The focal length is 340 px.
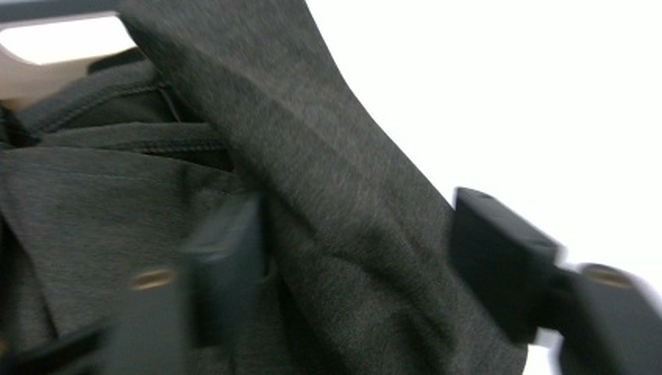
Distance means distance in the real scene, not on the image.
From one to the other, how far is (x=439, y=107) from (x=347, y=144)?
201 mm

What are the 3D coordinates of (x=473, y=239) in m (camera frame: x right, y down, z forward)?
(0.036, 0.013, 0.086)

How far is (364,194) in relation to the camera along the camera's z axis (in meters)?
0.100

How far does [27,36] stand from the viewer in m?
0.167

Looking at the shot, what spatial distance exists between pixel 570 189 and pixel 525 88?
0.097m

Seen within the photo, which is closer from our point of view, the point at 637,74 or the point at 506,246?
the point at 506,246

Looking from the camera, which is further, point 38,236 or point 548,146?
point 548,146

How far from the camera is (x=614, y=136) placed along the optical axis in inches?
11.96

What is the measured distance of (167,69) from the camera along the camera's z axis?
0.323ft

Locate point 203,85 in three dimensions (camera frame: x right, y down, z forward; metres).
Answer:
(-0.036, -0.029, 0.097)

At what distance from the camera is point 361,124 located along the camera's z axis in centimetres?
11.9

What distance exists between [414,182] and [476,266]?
0.042 metres

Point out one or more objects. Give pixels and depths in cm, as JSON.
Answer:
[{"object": "cloth", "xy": [328, 194], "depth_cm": 9.7}]

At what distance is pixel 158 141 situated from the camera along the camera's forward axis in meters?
0.159

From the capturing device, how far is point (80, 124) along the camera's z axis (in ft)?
0.554

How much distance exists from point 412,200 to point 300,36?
0.070 metres

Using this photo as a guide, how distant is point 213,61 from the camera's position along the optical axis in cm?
9.7
